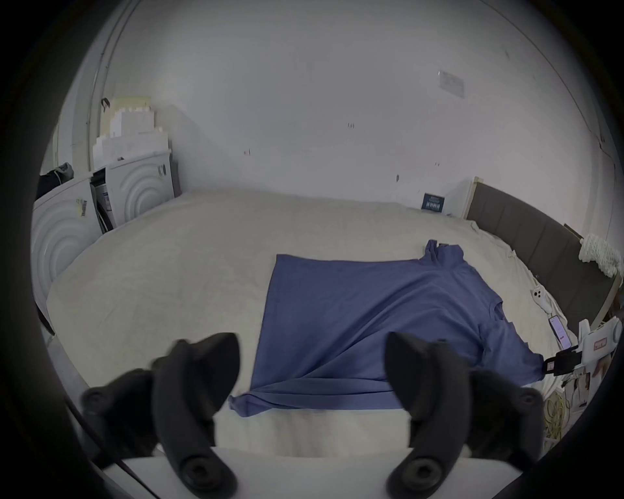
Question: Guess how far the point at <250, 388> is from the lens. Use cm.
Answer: Somewhere near 20.6 cm.

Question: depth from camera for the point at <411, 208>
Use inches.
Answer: The point at <411, 208> sits about 40.8 in away.

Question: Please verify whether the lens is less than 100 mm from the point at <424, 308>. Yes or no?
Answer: No

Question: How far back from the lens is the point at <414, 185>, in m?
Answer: About 1.050 m from the camera.

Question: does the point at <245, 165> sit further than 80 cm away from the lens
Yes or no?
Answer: Yes

